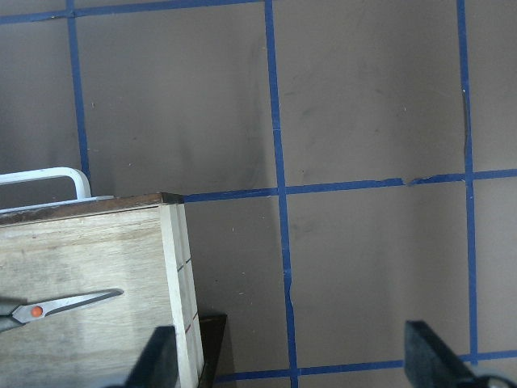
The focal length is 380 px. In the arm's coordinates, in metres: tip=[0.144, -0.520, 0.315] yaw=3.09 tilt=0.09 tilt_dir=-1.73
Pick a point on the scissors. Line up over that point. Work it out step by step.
Scissors: at (14, 314)
Spot straight below the gripper: (269, 238)
Offset right in the picture ~ -0.246 m
Offset up in the picture ~ -0.052 m
Picture right, in the arm's axes = (cos(yaw), sin(yaw)) = (cos(3.09), sin(3.09)) = (-0.999, 0.052)
Picture up, in the arm's axes = (-sin(yaw), cos(yaw)) = (-0.052, -0.999)
Move = offset right * picture right + offset up * picture up = -0.246 * (-0.999, 0.052) + (-0.052) * (-0.052, -0.999) = (0.248, 0.039) m
New position = tip + move = (0.144, -0.520) + (0.248, 0.039) = (0.392, -0.481) m
Distance to move = sqrt(0.248**2 + 0.039**2) = 0.251 m
Lined up already (within 0.02 m)? 0.251 >= 0.02, so no
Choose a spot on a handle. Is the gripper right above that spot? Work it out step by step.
Handle: at (79, 179)
Spot straight below the gripper: (269, 238)
Offset right in the picture ~ -0.167 m
Offset up in the picture ~ 0.073 m
Picture right, in the arm's axes = (cos(yaw), sin(yaw)) = (cos(3.09), sin(3.09)) = (-0.999, 0.052)
Picture up, in the arm's axes = (-sin(yaw), cos(yaw)) = (-0.052, -0.999)
Move = offset right * picture right + offset up * picture up = -0.167 * (-0.999, 0.052) + 0.073 * (-0.052, -0.999) = (0.163, -0.082) m
New position = tip + move = (0.144, -0.520) + (0.163, -0.082) = (0.307, -0.602) m
Distance to move = sqrt(0.163**2 + (-0.082)**2) = 0.182 m
Lined up (within 0.02 m)? 0.182 >= 0.02, so no
